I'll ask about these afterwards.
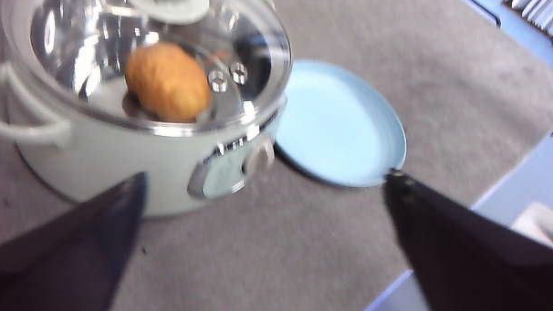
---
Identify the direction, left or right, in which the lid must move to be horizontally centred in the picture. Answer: right
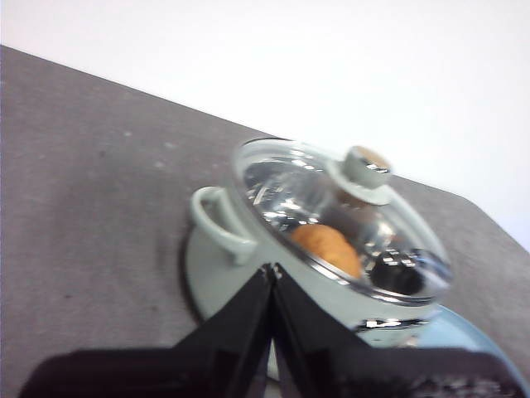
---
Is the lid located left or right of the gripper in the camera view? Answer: right
